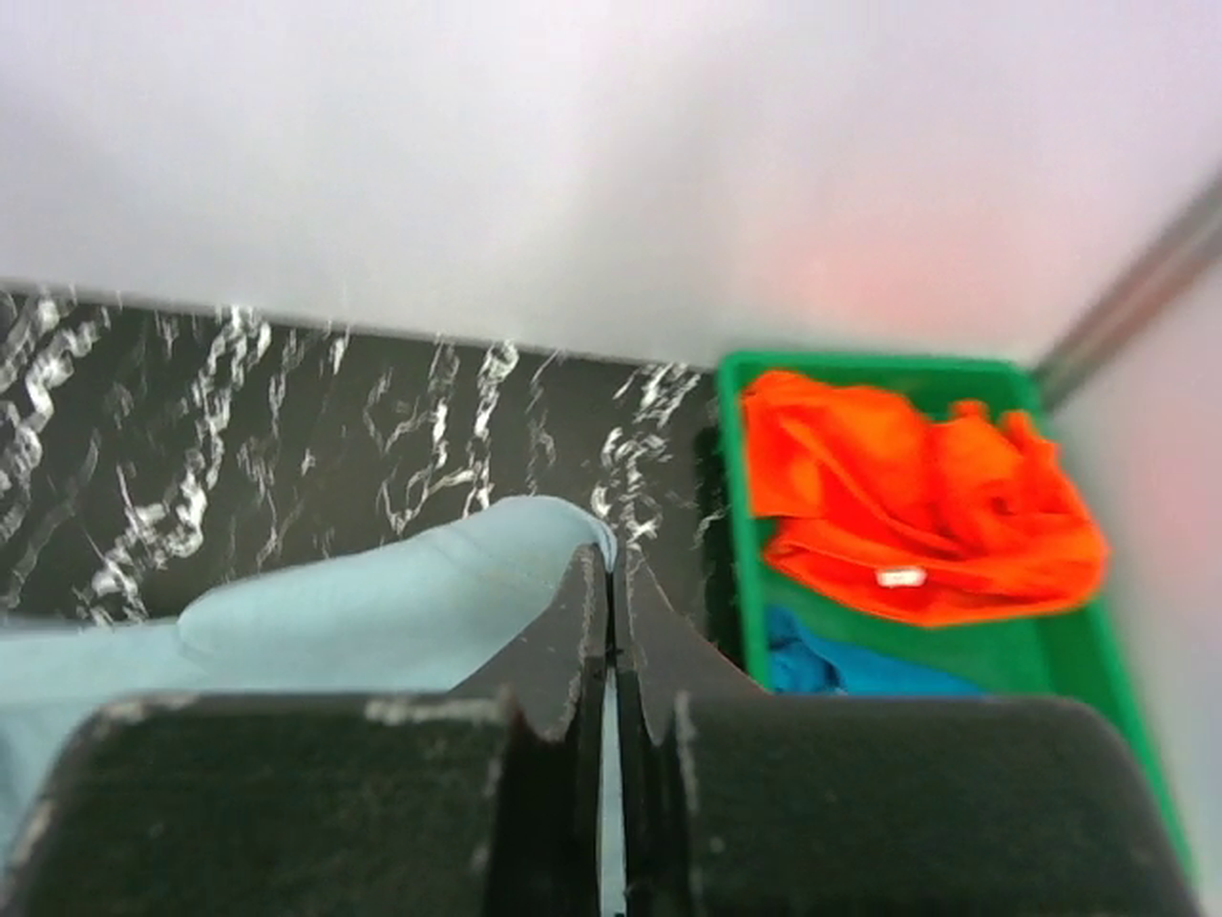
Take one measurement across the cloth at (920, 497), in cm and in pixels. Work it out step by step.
Actual size: about 14.5 cm
Edge pixels: (901, 620), (933, 420)
Apparent size = sqrt((933 - 901)^2 + (620 - 420)^2) = 203 px
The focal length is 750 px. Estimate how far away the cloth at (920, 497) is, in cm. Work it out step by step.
Depth = focal length * actual size / apparent size = 750 * 14.5 / 203 = 53.6 cm
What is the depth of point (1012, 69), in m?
0.387
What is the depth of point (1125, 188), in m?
0.442
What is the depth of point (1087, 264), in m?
0.497
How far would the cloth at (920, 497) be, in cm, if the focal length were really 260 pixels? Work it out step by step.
Depth = focal length * actual size / apparent size = 260 * 14.5 / 203 = 18.6 cm
